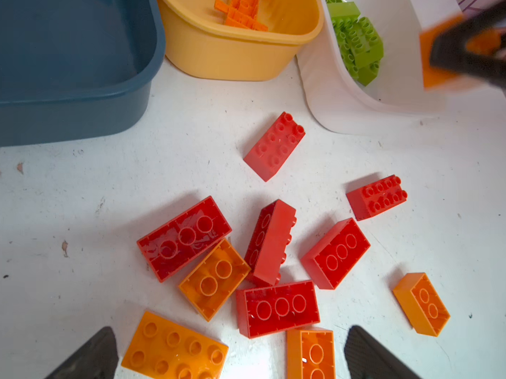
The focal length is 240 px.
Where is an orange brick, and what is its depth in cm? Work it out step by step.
Pixel: (419, 300)
Edges: (406, 314), (438, 295)
Size in pixels = sqrt((438 - 406)^2 + (314 - 295)^2) = 37 px
Real size: about 3.9 cm
Depth = focal length * real size / size in pixels = 240 * 3.9 / 37 = 25.3 cm
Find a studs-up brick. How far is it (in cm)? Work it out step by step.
Pixel: (169, 354)
Edges: (133, 338), (220, 372)
Size in pixels = sqrt((220 - 133)^2 + (372 - 338)^2) = 93 px
Real size: about 6.3 cm
Depth = focal length * real size / size in pixels = 240 * 6.3 / 93 = 16.3 cm
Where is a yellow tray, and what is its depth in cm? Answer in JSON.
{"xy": [216, 51], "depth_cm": 20.4}
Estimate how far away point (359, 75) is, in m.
0.32
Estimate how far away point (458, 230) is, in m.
0.32
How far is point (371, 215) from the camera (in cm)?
25.0
